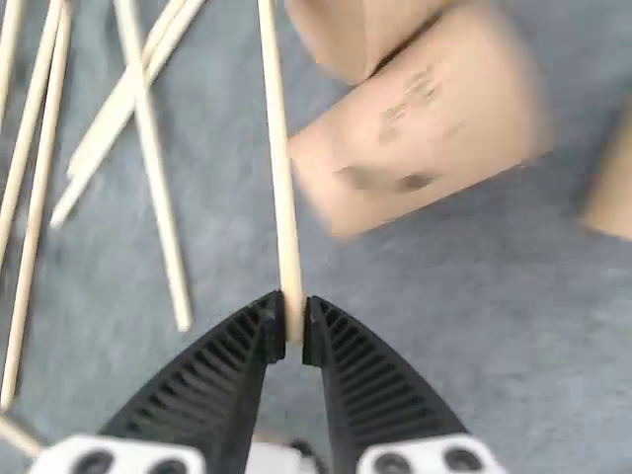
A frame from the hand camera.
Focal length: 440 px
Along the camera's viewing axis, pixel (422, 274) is 9.5 inches out.
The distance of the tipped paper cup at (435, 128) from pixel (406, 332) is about 4.8 inches.
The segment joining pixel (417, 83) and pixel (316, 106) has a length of 2.8 inches.
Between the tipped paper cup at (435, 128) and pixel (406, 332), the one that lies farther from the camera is pixel (406, 332).
